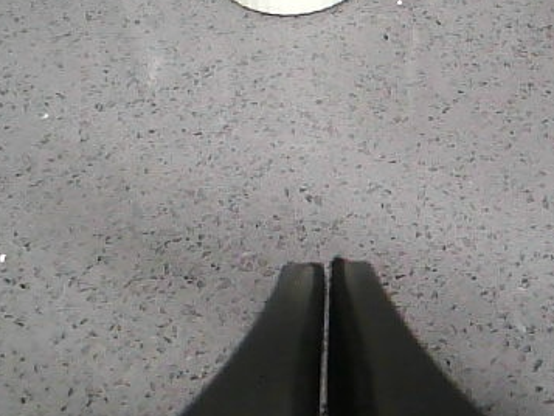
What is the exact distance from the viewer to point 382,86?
0.310m

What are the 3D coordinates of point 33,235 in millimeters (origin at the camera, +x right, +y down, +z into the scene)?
(-85, 9, 278)

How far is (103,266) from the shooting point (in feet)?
0.878

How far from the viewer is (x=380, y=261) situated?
0.260 m

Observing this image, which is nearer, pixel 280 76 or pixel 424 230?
pixel 424 230

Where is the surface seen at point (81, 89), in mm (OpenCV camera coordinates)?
(-81, -50, 320)

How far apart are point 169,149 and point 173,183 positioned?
0.017 m

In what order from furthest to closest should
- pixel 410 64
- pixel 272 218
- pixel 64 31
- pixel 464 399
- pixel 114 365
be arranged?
pixel 64 31 > pixel 410 64 > pixel 272 218 > pixel 114 365 > pixel 464 399

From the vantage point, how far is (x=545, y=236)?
26.1 centimetres

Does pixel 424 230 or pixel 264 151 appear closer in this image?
pixel 424 230

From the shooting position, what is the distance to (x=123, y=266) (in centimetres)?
26.7

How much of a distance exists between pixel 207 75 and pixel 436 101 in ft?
0.317

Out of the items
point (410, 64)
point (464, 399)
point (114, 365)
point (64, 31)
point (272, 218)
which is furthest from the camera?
point (64, 31)

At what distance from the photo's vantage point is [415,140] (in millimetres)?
291

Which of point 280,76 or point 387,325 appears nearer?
point 387,325

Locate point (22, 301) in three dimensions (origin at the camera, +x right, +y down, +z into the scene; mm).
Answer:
(-83, 30, 262)

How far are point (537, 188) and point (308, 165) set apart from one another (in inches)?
3.33

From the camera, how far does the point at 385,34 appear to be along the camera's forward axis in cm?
32.8

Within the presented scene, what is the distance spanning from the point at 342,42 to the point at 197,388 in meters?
0.162

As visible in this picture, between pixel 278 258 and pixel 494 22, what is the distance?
5.99 inches

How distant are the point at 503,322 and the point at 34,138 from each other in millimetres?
189

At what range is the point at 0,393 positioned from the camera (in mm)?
245

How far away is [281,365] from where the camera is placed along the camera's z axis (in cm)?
8.5
